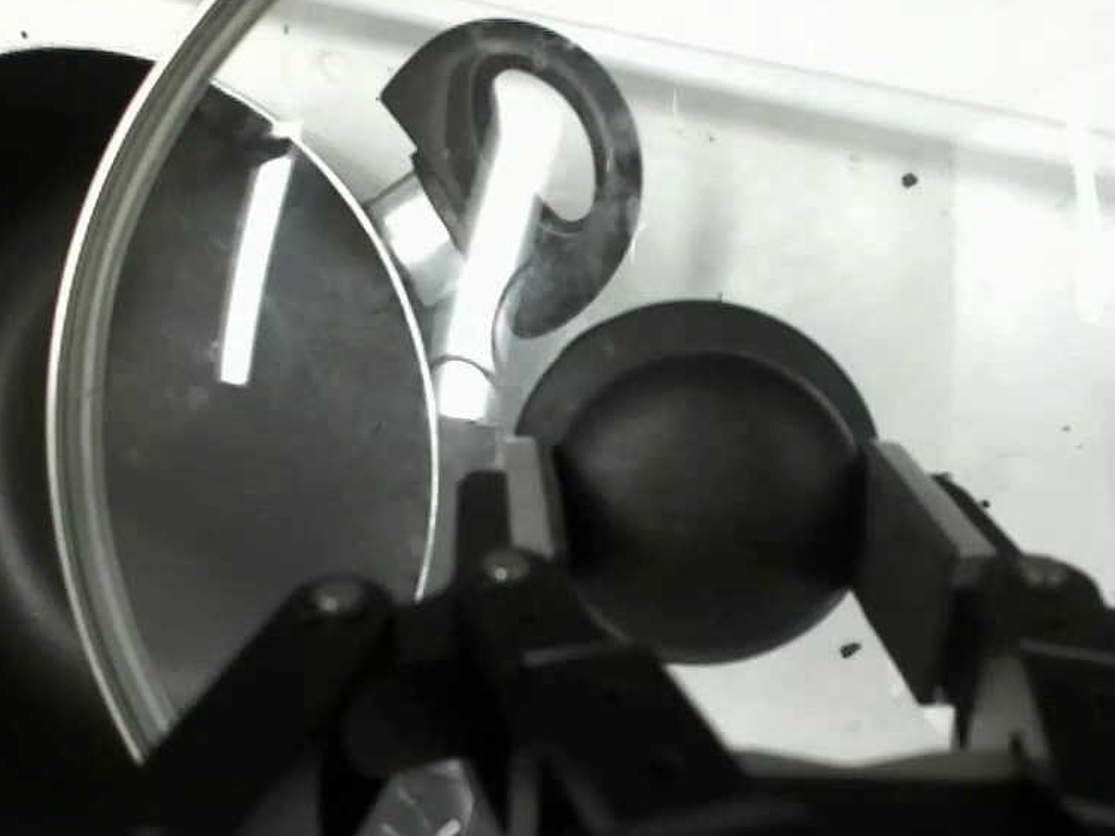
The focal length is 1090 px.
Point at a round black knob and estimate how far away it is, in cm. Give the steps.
Position in the image: (704, 483)
Edges: (653, 304), (774, 648)
Apparent size = sqrt((774 - 653)**2 + (648 - 304)**2) = 365 px
Physical size ~ 5.7 cm
Depth = focal length * physical size / apparent size = 1090 * 5.7 / 365 = 17.0 cm
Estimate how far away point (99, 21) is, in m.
0.428
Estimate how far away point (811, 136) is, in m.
0.368
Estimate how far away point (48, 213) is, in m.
0.437
